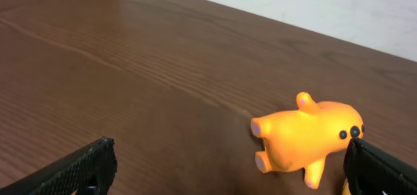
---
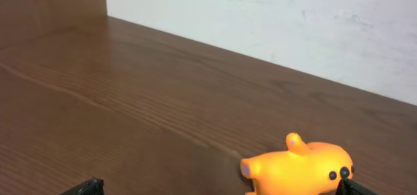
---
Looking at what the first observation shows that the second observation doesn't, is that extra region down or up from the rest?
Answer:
down
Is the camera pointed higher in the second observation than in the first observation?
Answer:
yes
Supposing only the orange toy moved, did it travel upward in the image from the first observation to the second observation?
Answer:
no
